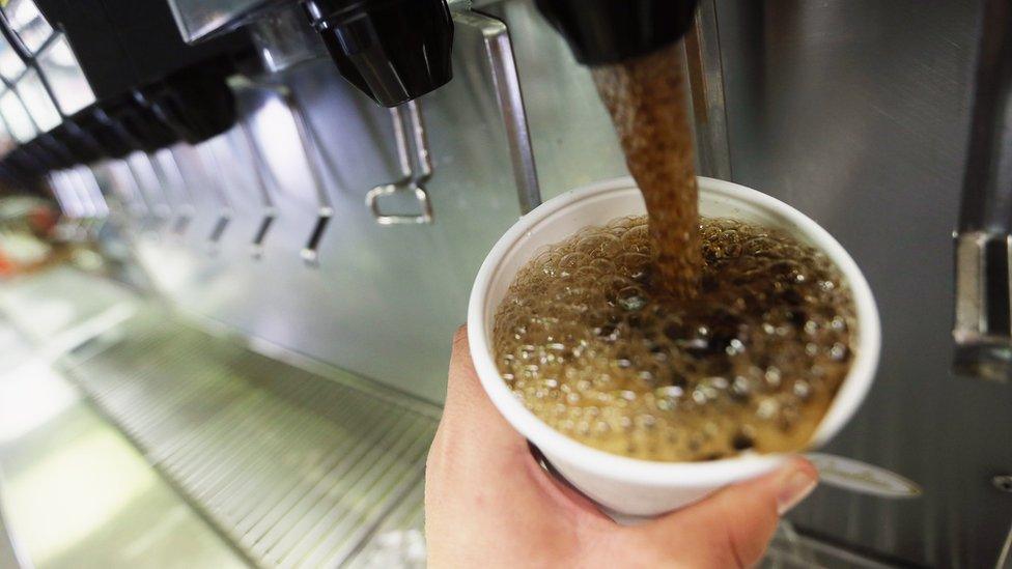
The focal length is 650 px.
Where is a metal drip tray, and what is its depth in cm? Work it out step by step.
Location: (265, 442)
Endpoints: (79, 351), (418, 516)
Apparent size = √((418 − 79)² + (516 − 351)²) = 377 px
True size ≈ 25.0 cm
Distance = focal length × true size ÷ apparent size = 650 × 25.0 ÷ 377 = 43.1 cm
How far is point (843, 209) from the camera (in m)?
0.217
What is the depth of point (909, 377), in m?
0.233
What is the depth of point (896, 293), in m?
0.224
